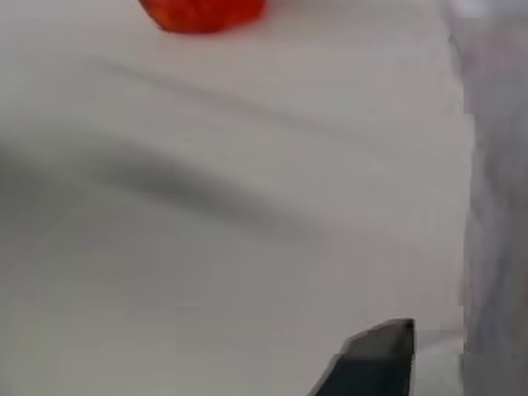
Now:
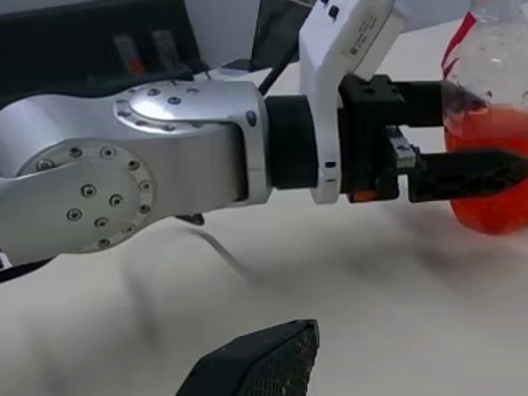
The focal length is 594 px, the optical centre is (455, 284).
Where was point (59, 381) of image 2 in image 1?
out of view
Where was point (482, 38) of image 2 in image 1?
out of view
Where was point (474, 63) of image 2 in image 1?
out of view
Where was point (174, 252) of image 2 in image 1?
out of view
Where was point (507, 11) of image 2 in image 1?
out of view
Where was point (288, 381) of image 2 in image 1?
on the gripper
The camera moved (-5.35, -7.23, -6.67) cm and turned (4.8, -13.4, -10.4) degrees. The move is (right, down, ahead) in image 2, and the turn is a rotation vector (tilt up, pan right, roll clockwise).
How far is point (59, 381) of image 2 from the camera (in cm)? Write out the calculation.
Match in image 1: out of view, so can't triangulate
Depth by eye: about 29.9 cm
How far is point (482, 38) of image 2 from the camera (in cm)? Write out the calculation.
Match in image 1: out of view, so can't triangulate
Depth by eye: about 31.2 cm
